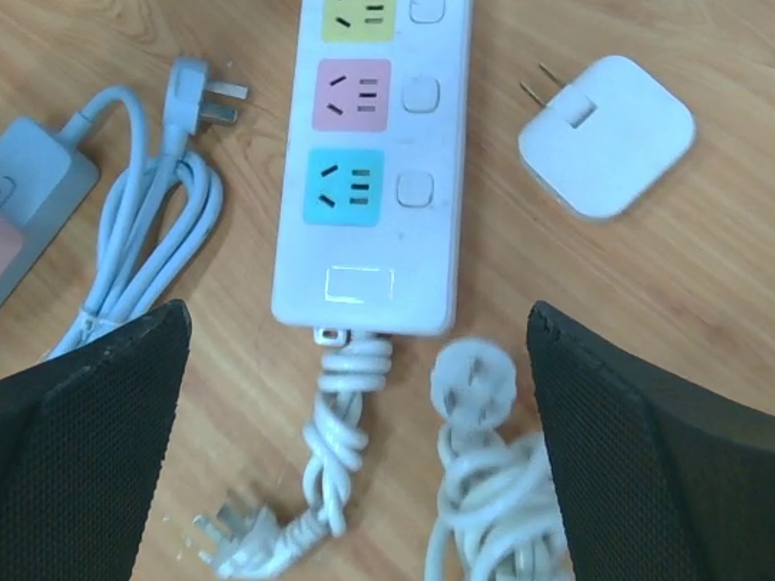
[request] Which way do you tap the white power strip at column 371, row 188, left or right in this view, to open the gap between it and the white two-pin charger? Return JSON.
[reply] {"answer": "left"}
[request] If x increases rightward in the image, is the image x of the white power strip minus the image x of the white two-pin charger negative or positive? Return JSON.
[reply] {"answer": "negative"}
